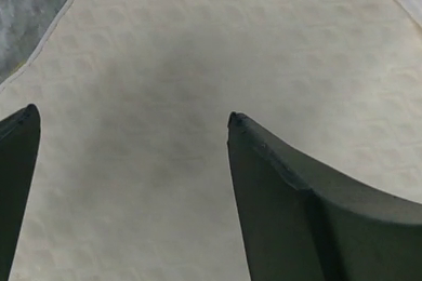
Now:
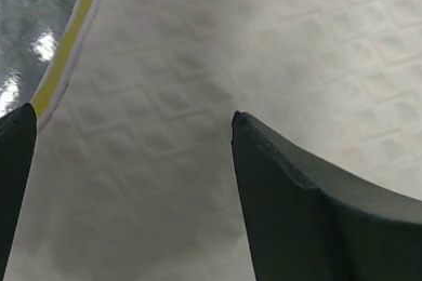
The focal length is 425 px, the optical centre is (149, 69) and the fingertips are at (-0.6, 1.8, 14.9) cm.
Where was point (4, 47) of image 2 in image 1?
[10, 42]
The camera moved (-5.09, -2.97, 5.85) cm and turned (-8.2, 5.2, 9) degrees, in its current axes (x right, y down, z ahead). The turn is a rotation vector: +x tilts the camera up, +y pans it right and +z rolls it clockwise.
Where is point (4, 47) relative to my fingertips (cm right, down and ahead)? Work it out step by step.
In image 1: (10, 42)
Lens distortion: small
Corrected for the turn = (10, 42) rotated by (8.2, -5.2, -9) degrees = (-44, 5)
Disparity in x = -44 - 4 = -48 px
Pixels from centre = -44 - 149 = -193 px
Depth = (focal length · move right - pixels from centre · move ahead) / disparity = (425 · (-5.09) - (-193) · 5.85) / (-48) = (-2163.25 - (-1129.05)) / (-48) = -1034.2 / (-48) = 21.5 cm
Right of the camera = (x - centre x) · depth / focal length = (4 - 149) · 21.5 / 425 = -7.3 cm
Down from the camera = (y - centre y) · depth / focal length = (47 - 69) · 21.5 / 425 = -1.1 cm
Offset = (right, down, depth) - fingertips = (-7.3, -1.1, 21.5) - (-0.6, 1.8, 14.9) = (-6.7, -2.9, 6.6) cm
Between the fingers? no
